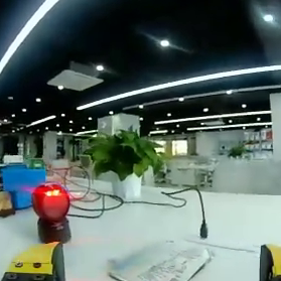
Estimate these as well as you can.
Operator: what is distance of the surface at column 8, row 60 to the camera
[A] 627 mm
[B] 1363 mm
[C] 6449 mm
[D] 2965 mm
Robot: [D]
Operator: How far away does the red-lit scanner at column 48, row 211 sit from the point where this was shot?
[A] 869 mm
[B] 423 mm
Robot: [B]
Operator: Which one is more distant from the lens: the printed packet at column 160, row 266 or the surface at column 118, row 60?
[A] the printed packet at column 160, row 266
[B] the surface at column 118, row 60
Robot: [B]
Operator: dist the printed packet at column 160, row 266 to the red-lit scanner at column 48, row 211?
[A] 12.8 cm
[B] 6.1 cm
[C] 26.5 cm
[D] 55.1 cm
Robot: [C]
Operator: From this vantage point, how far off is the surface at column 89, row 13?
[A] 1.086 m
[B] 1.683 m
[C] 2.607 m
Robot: [C]
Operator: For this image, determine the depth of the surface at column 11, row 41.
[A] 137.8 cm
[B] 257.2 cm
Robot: [B]
